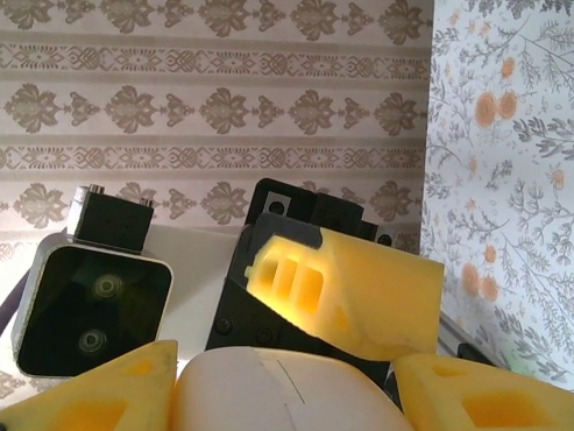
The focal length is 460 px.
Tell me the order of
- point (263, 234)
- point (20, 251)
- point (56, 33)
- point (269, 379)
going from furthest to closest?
point (20, 251) → point (56, 33) → point (263, 234) → point (269, 379)

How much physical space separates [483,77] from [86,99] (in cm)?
53.2

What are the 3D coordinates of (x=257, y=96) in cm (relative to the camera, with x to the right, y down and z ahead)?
(-4.4, -18.1, 68.3)

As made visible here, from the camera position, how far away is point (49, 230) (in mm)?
681

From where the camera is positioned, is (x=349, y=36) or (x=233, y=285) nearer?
(x=233, y=285)

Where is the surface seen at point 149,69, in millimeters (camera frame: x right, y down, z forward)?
(-200, -212, 651)

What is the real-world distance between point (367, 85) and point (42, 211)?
528mm

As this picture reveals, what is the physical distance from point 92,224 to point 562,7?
16.84 inches

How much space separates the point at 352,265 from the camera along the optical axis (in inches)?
4.24

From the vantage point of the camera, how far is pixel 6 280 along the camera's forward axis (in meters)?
0.689

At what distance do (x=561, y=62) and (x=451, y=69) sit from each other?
0.198 meters

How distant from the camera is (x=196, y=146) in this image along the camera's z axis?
686 millimetres

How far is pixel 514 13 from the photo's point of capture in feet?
1.478

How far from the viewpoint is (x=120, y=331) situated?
15.2cm

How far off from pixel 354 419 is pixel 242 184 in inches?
25.32

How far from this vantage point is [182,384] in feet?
0.278

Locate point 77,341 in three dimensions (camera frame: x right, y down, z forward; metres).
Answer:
(-0.066, 0.040, 0.146)

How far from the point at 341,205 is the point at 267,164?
544 millimetres

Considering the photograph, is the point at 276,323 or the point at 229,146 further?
the point at 229,146

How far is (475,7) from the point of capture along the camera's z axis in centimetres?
51.6

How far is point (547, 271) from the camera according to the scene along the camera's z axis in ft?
1.381

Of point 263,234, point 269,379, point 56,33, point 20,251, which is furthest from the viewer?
point 20,251
